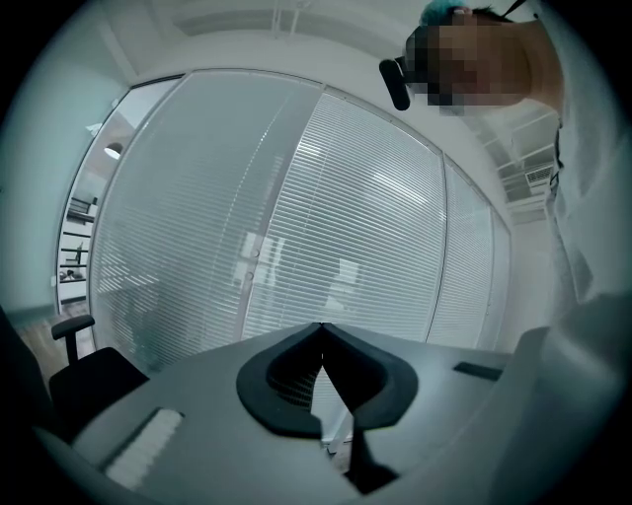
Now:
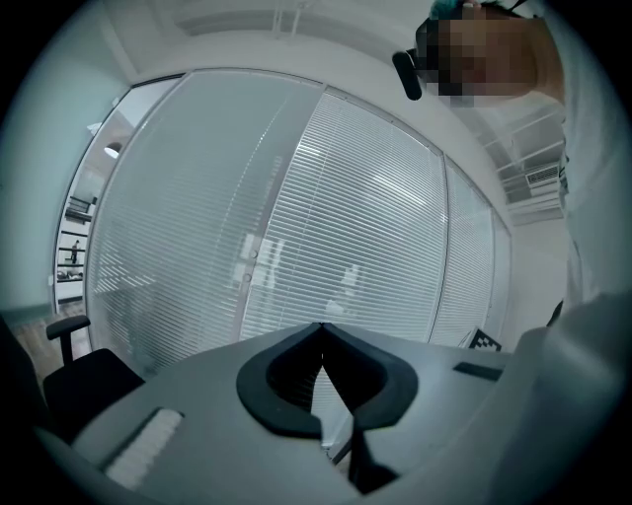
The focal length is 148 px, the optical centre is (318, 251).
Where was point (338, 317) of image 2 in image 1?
[339, 314]
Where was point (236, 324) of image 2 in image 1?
[239, 322]
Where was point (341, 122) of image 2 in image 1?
[340, 122]
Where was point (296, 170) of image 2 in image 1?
[296, 170]
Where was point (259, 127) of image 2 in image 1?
[259, 128]
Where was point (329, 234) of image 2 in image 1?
[328, 233]
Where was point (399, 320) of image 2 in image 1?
[398, 317]
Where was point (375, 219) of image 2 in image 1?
[374, 218]
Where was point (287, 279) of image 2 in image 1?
[288, 277]
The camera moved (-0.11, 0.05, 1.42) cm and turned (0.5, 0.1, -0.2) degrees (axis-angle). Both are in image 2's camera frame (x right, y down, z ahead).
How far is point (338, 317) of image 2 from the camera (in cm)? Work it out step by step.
Match in image 1: (339, 314)
Lens distortion: small
Corrected for the turn = (339, 314) rotated by (-0.5, -0.1, 0.2) degrees = (339, 316)
Parallax in x = 339 - 338 = 1 px, too small to triangulate
Depth by eye ≈ 62.3 cm
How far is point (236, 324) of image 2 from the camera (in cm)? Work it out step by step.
Match in image 1: (239, 322)
Lens distortion: too large to triangulate
Depth by eye ≈ 52.2 cm
